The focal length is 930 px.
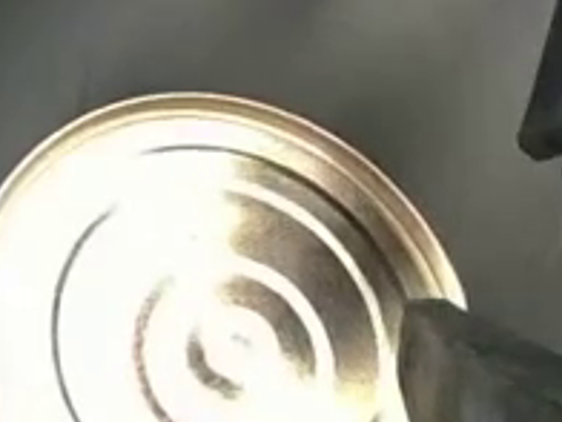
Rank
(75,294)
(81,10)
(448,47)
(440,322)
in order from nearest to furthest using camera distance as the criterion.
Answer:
(440,322)
(75,294)
(81,10)
(448,47)

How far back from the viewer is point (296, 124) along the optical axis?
0.545 ft

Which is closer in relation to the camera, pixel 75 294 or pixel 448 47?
pixel 75 294

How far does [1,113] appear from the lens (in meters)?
0.191

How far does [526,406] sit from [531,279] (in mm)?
152

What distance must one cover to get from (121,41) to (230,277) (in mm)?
83

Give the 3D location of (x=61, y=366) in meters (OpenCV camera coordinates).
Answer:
(-0.032, 0.023, 0.135)

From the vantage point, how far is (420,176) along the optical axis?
0.230 metres

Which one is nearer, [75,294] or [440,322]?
[440,322]

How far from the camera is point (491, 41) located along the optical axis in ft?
0.857

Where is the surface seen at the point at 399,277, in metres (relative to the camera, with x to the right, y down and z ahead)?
(0.019, 0.011, 0.163)

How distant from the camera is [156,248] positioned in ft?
0.487

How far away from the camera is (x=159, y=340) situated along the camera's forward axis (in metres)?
0.143

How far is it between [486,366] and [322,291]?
69 mm

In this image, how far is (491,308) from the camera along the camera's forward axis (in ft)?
0.731

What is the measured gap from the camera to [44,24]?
20.5cm

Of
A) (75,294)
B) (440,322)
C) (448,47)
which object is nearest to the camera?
(440,322)

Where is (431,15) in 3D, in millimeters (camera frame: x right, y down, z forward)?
(39, -52, 256)

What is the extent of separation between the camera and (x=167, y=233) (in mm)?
150

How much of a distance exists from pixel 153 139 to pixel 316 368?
0.150ft

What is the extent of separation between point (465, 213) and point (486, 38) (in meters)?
0.056

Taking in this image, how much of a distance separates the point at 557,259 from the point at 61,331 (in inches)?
5.50
